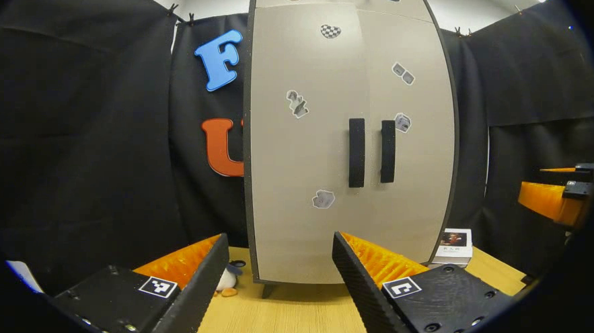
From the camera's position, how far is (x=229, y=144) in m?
0.978

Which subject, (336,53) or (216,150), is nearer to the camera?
(336,53)

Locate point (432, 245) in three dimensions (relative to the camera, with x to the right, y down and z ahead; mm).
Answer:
(362, 251, 455)

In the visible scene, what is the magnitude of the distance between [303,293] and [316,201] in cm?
40.7

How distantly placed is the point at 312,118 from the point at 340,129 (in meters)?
0.059

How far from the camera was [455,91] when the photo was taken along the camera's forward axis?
0.384 meters

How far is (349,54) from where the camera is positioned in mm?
378

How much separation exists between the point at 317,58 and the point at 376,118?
0.600ft

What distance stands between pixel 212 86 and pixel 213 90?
0.96 inches

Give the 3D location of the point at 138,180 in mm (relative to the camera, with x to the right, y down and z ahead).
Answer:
(-628, 88, 689)

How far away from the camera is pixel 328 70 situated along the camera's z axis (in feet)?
1.263

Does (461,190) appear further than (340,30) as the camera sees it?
Yes

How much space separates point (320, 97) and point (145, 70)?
31.05 inches

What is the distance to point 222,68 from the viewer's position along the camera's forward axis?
899 mm

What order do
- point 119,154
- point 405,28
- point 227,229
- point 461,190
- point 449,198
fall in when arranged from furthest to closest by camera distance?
point 227,229
point 461,190
point 119,154
point 449,198
point 405,28

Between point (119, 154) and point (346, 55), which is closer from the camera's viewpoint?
point (346, 55)

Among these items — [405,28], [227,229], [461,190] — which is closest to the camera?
[405,28]

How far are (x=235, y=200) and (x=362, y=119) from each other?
81.7 cm

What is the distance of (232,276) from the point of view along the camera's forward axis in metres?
0.604

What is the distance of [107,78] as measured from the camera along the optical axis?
1.548 feet

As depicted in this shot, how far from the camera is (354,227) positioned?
0.443m

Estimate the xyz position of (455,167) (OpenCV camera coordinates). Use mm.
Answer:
(386, 17, 420)

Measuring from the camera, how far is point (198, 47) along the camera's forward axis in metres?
0.863
